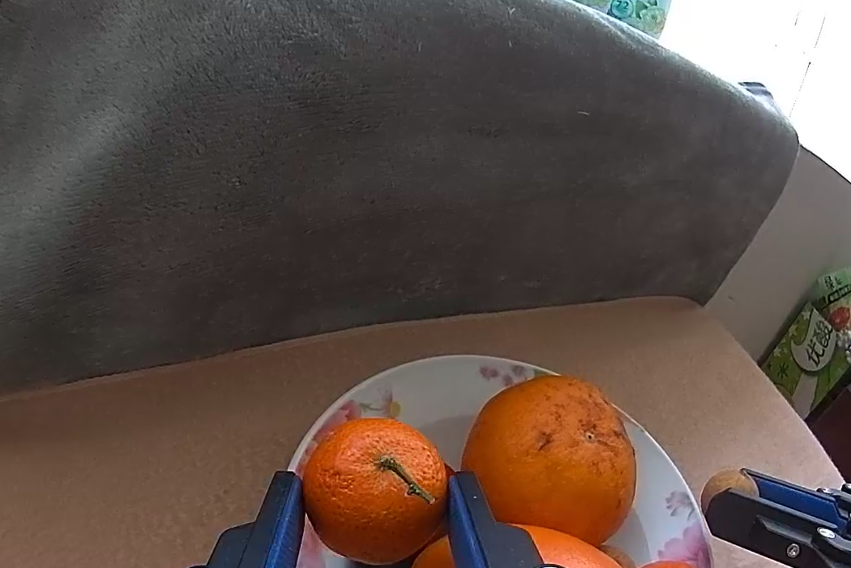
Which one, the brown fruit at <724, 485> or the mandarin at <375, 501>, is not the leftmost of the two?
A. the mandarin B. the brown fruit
B
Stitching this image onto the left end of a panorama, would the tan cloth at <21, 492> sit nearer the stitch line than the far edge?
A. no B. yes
A
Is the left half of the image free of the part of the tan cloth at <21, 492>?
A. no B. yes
A
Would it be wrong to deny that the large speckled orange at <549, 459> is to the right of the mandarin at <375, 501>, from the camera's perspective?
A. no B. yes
B
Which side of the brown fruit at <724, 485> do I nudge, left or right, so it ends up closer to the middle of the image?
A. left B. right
B
